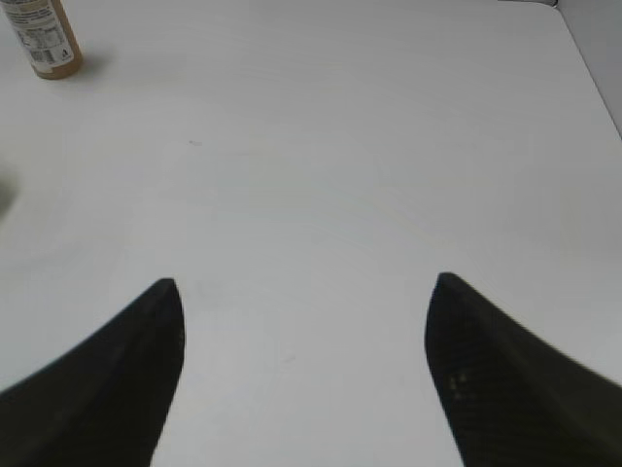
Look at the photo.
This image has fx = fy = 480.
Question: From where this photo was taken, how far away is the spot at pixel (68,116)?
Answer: roughly 46.4 centimeters

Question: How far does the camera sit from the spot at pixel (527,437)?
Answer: roughly 7.6 centimeters

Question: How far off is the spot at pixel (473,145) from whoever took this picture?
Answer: roughly 44.9 centimeters

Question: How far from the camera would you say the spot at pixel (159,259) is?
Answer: roughly 36.7 centimeters

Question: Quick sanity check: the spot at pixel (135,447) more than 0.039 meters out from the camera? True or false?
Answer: true

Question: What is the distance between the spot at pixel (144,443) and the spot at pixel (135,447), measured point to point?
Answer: roughly 0.5 centimeters

